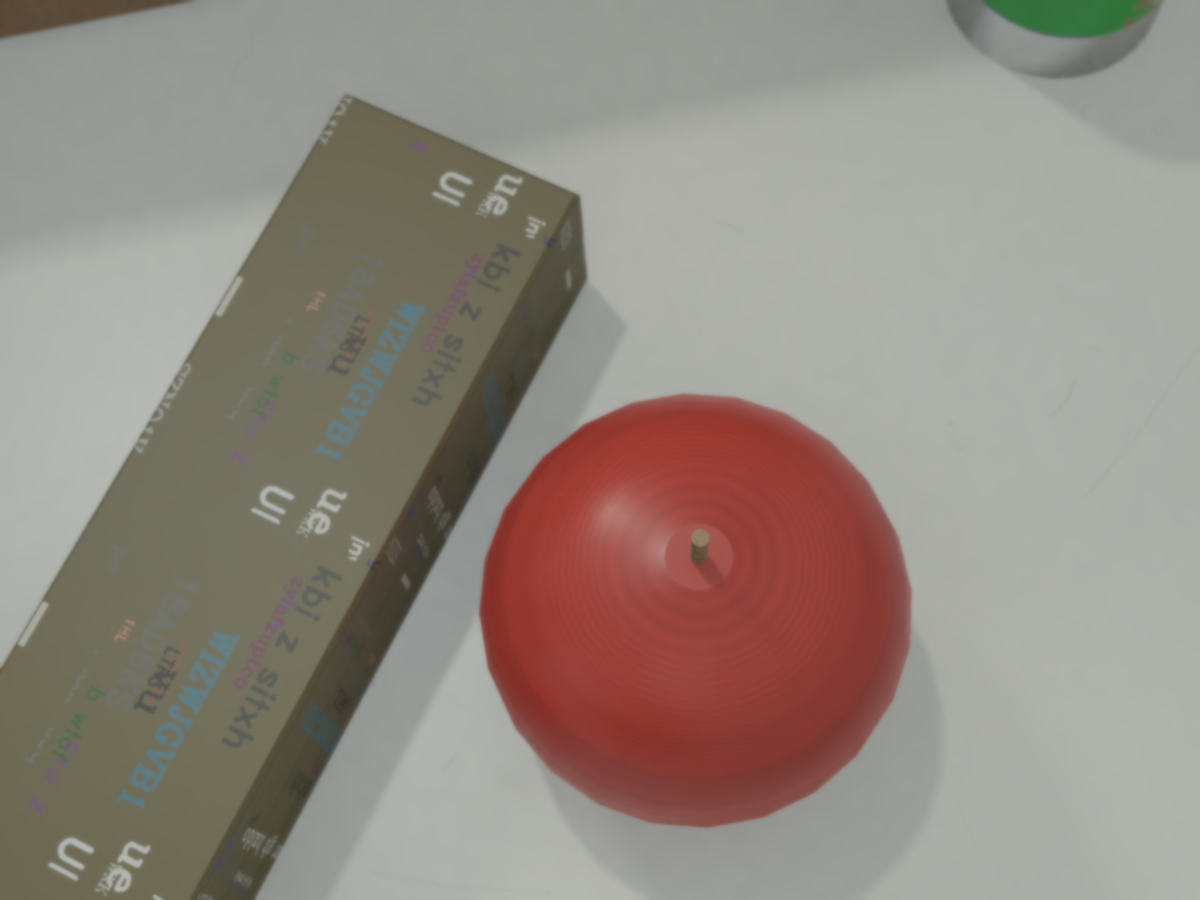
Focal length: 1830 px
**Need the farther of point <141, 685> and point <748, 187> from the camera.**
Between point <141, 685> and point <748, 187>, the greater distance from the camera belongs to point <748, 187>.

**Are the camera and point <253, 311> more than 0.2 m apart? Write 1 for yes and 0 for no.**
1

**distance camera point <3, 653>**
The depth of point <3, 653> is 0.327 m.

**Does the camera see point <45, 18> at a greater distance than point <1103, 779>? Write 1 for yes and 0 for no.**
1

**How far away does point <246, 692> sit from the point where this was shot?**
The distance from the camera to point <246, 692> is 0.286 m.

**Work out how far point <246, 692> is from point <748, 187>.**
distance from point <246, 692> to point <748, 187> is roughly 0.138 m

